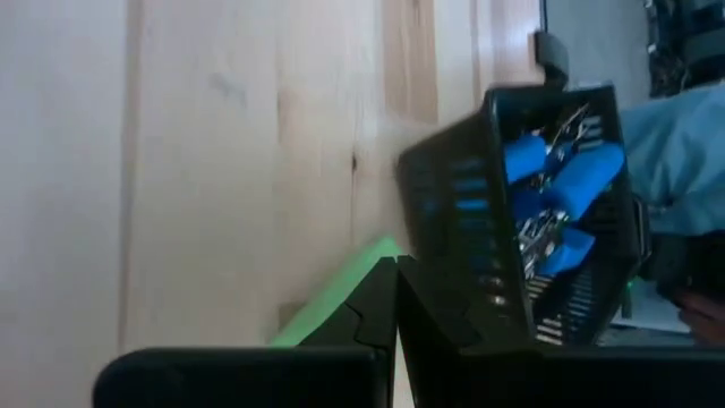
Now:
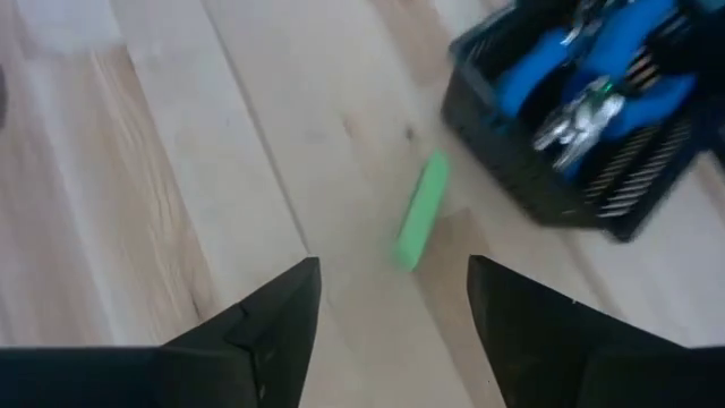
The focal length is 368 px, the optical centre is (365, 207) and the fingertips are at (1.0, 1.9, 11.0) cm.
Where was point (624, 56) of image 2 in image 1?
[588, 198]
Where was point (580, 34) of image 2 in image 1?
[552, 152]
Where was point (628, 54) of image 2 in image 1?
[590, 200]
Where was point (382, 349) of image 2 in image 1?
out of view
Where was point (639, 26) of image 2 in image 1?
[602, 176]
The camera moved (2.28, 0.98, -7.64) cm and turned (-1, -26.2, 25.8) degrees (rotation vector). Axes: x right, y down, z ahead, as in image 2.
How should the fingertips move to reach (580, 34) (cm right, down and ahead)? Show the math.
In image 1: (552, 152)
Lens distortion: small
Without the rotation = (552, 152) rotated by (1, 26.2, -25.8) degrees = (772, -38)
Parallax in x = 772 − 580 = 192 px
Pixels from centre = 772 − 365 = 407 px
Depth = (focal length × move right − pixels from centre × move ahead) ÷ parallax = (368 × 2.28 − 407 × (-7.64)) ÷ 192 = (839.04 − (-3109.48)) ÷ 192 = 3948.52 ÷ 192 = 20.6 cm
Right of the camera ≈ 12.2 cm
Down from the camera ≈ -9.8 cm
Offset = (right, down, depth) − fingertips = (12.2, -9.8, 20.6) − (1.0, 1.9, 11.0) = (11.2, -11.7, 9.6) cm
Between the fingers? no
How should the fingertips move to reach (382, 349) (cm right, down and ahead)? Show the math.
In image 1: out of view, so can't triangulate
Estimated depth ≈ 18.6 cm
Right of the camera = (x − centre x) × depth ÷ focal length = (382 − 365) × 18.6 ÷ 368 = 0.9 cm
Down from the camera = (y − centre y) × depth ÷ focal length = (349 − 207) × 18.6 ÷ 368 = 7.2 cm
Offset = (right, down, depth) − fingertips = (0.9, 7.2, 18.6) − (1.0, 1.9, 11.0) = (-0.1, 5.3, 7.6) cm
Between the fingers? no
